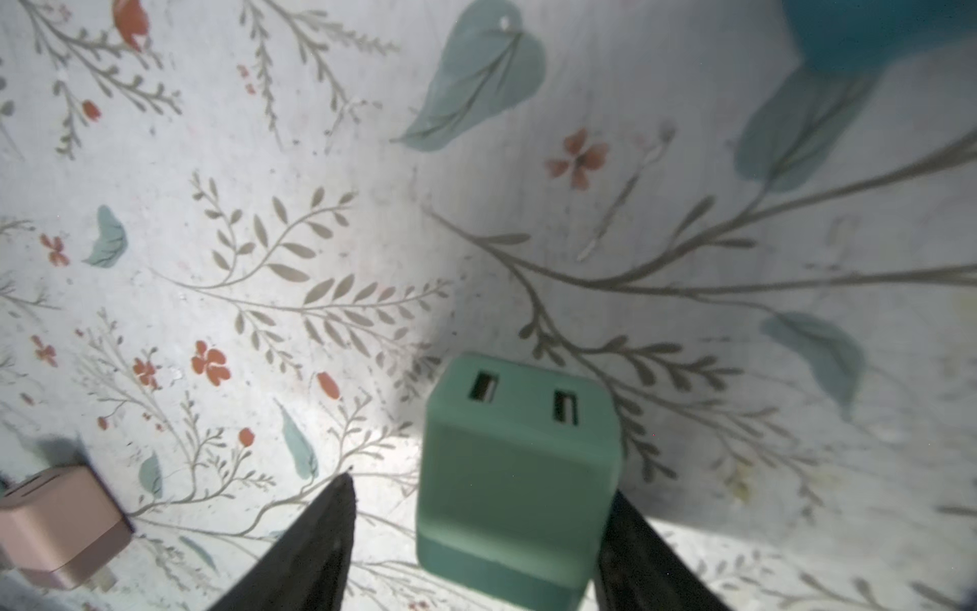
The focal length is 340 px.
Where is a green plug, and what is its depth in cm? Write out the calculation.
Pixel: (520, 456)
Endpoints: (421, 463), (610, 506)
Size in pixels = √((610 - 421)² + (506 - 463)²) = 194 px
True size ≈ 3.9 cm
Depth = focal length × true size / size in pixels = 340 × 3.9 / 194 = 6.8 cm
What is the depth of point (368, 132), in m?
0.079
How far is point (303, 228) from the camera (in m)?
0.092
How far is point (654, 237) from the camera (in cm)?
7.1
